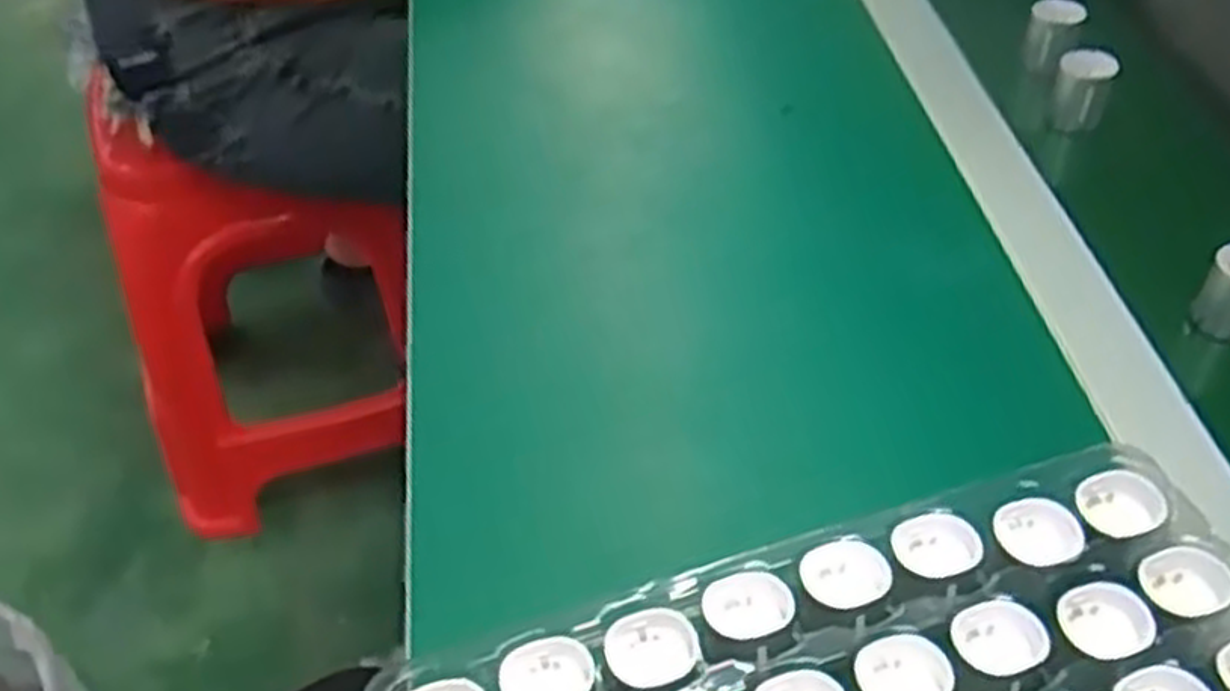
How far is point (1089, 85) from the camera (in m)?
0.626
